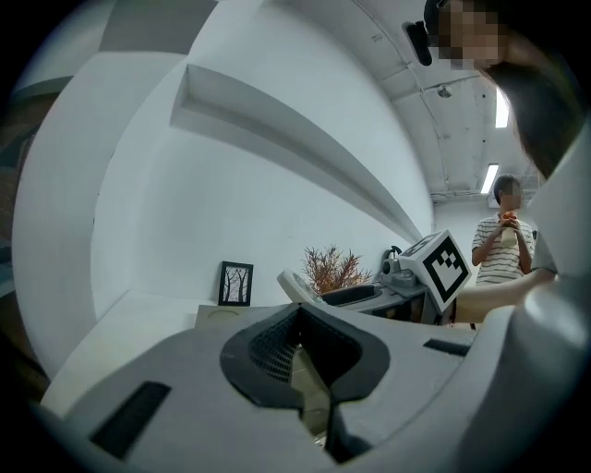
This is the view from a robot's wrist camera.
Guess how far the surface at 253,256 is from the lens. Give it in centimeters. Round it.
That's 51 cm.
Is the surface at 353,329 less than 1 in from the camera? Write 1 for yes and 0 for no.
0
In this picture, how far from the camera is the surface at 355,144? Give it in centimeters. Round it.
Estimated at 61 cm.
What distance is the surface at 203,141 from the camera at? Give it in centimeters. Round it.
Close to 38 cm.
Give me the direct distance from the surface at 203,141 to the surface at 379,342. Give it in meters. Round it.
I get 0.62 m.
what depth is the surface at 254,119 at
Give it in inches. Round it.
About 18 in from the camera.
